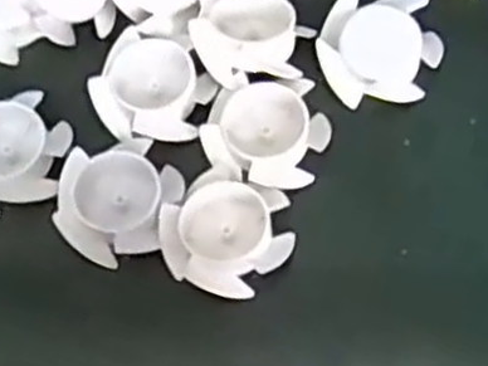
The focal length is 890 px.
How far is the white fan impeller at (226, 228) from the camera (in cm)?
28.3
